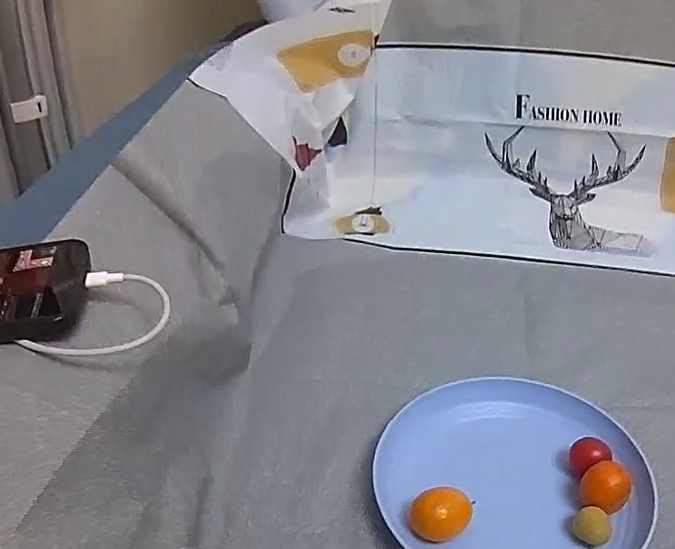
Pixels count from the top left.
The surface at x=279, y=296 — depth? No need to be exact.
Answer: roughly 63 cm
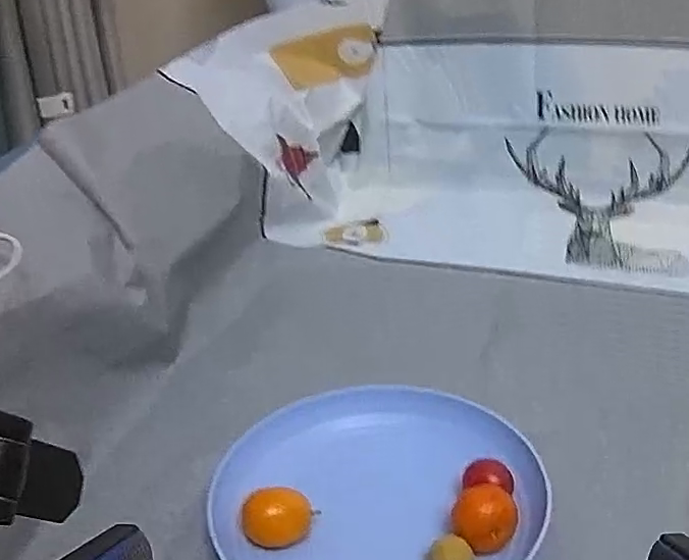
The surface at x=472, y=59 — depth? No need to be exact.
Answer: roughly 76 cm
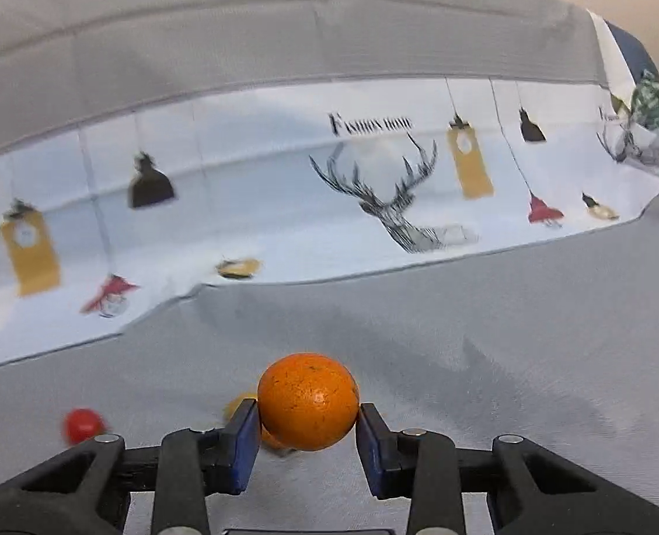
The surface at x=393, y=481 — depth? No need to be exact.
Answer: roughly 9 cm
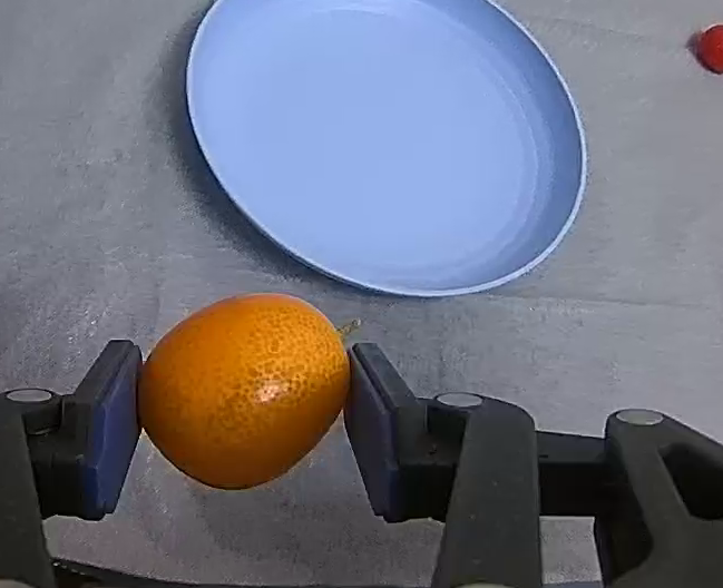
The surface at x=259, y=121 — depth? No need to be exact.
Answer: roughly 37 cm
